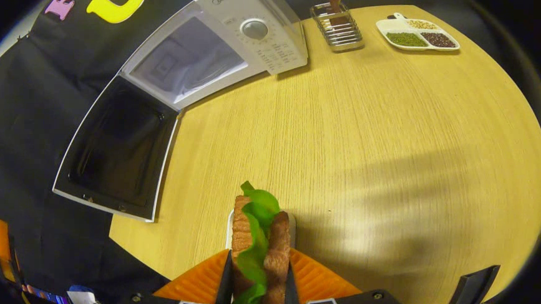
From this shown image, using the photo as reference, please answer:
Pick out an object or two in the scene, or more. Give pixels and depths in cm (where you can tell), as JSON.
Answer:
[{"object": "white dish", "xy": [230, 221]}, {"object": "wire rack", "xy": [336, 23]}, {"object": "door", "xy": [116, 151], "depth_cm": 34.4}, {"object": "microwave", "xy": [254, 27], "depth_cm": 27.0}]

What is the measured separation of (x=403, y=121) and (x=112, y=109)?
0.561 metres

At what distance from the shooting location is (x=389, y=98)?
25.3cm

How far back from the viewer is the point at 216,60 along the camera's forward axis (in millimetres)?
425

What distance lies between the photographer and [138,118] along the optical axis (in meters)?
0.418

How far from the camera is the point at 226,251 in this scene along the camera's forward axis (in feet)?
0.399

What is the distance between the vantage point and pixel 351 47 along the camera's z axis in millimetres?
324

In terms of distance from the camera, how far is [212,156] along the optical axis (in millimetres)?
383

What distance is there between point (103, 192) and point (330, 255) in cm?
41.0

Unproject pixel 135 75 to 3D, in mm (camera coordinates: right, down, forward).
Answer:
(-343, -238, 401)

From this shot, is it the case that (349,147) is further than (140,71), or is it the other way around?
(140,71)

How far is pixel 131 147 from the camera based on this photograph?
382 millimetres

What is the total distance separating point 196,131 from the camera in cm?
45.9

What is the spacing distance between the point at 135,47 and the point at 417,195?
1059 millimetres

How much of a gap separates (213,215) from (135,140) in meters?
0.289

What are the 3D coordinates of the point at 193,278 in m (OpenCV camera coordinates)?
(-0.042, 0.079, 0.084)

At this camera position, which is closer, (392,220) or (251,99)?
(392,220)

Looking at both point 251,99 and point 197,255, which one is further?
point 251,99
